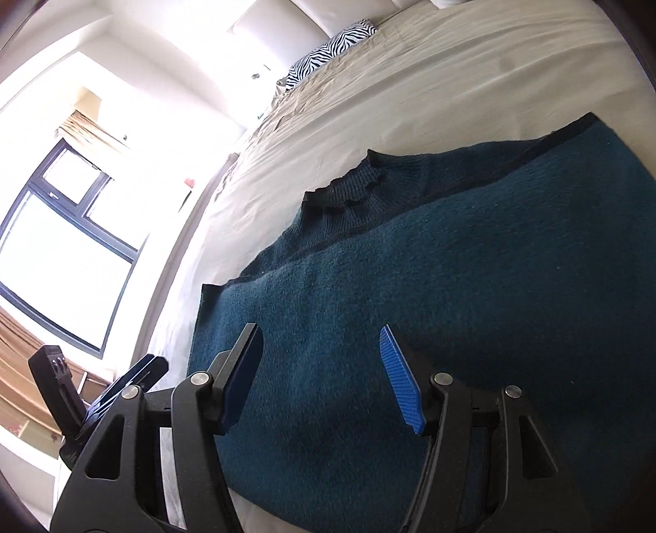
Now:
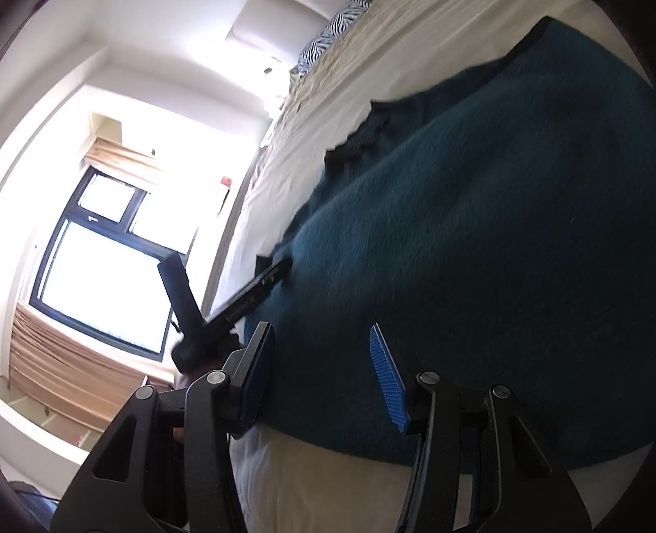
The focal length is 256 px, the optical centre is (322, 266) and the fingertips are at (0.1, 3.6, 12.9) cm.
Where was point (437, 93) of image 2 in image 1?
[448, 163]
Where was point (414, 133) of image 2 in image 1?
[416, 207]
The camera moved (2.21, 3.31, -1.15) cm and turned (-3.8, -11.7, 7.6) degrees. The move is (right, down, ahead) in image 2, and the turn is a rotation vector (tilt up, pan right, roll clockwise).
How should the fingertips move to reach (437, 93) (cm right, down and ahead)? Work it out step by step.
In image 1: (448, 163)
Lens distortion: too large to triangulate
Depth by eye ≈ 17.6 cm
Right of the camera ≈ 10.5 cm
Down from the camera ≈ -15.8 cm
Offset = (right, down, depth) - fingertips = (10.5, -15.8, 17.6) - (0.1, 3.6, 12.9) = (10.4, -19.4, 4.7) cm
Between the fingers? no
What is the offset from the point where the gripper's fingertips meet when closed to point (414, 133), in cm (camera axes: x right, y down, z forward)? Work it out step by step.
In image 1: (416, 207)
Lens distortion: too large to triangulate
Depth by eye ≈ 18.2 cm
Right of the camera ≈ 7.7 cm
Down from the camera ≈ -11.1 cm
Offset = (right, down, depth) - fingertips = (7.7, -11.1, 18.2) - (0.1, 3.6, 12.9) = (7.6, -14.7, 5.3) cm
Between the fingers? no
